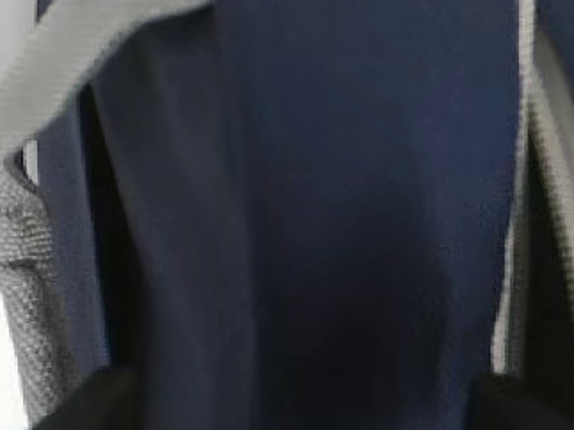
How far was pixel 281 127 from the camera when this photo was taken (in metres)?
0.107

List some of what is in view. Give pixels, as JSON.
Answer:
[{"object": "grey handle", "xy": [61, 66]}]

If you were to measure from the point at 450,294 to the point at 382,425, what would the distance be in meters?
0.020

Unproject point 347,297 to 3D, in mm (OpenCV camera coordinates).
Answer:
(8, 11, 112)

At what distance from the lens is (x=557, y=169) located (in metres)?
0.123

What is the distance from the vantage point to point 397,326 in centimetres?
11.4

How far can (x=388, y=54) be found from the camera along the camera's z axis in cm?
11.0

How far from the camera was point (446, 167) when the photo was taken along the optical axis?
0.113 metres

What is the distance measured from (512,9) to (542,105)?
0.051 ft

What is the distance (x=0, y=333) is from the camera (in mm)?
330

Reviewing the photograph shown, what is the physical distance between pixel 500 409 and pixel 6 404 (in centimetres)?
26.5

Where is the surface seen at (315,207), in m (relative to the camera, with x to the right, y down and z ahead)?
(0.004, -0.001, 0.109)

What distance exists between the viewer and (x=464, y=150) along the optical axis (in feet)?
0.374

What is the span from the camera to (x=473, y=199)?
0.115 metres
